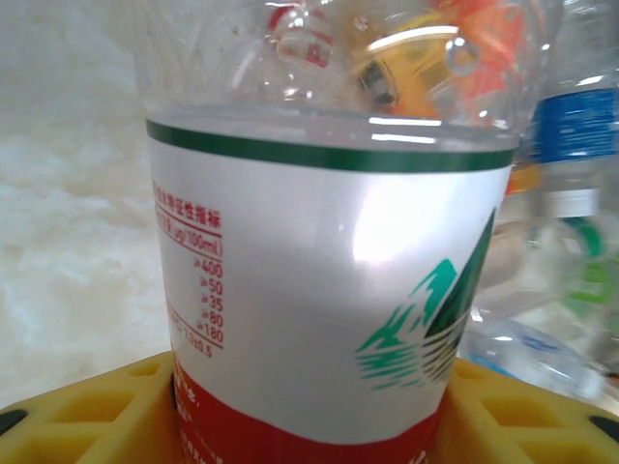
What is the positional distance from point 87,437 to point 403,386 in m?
0.049

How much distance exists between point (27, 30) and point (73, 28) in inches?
0.96

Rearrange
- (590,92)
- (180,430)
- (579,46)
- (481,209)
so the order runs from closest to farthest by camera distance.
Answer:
(481,209) < (180,430) < (590,92) < (579,46)

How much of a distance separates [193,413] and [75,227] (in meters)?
0.205

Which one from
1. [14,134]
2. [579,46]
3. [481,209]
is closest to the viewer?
[481,209]

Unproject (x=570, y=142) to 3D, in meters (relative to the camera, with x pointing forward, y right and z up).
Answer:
(0.264, 0.188, 0.065)

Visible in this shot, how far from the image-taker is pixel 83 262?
9.12 inches

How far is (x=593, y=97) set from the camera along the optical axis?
0.848 ft

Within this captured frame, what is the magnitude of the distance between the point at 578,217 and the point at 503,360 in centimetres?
12.6

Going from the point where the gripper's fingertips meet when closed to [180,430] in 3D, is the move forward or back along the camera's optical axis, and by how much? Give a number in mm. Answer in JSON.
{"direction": "back", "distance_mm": 19}

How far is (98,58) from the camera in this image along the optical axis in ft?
0.760

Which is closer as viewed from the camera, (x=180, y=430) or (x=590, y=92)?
(x=180, y=430)

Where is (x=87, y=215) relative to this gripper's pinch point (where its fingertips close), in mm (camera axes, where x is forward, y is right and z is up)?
(138, -133, 47)

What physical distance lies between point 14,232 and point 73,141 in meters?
0.064

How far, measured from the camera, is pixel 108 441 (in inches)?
2.20

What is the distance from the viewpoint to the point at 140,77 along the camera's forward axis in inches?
9.37

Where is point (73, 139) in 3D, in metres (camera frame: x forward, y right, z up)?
(0.229, -0.139, 0.058)

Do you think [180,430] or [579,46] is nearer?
[180,430]

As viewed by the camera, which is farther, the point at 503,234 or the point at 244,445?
the point at 503,234

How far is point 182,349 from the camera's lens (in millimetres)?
65

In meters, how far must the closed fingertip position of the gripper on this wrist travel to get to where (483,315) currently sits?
0.266

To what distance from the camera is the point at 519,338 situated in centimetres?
26.7

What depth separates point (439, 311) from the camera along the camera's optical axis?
55 millimetres

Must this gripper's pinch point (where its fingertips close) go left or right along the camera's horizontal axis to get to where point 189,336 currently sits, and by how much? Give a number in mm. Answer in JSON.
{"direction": "left", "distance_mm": 19}

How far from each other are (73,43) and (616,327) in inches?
16.63

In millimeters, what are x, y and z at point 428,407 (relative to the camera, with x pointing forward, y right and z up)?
(66, 22, -30)

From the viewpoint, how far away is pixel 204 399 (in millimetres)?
64
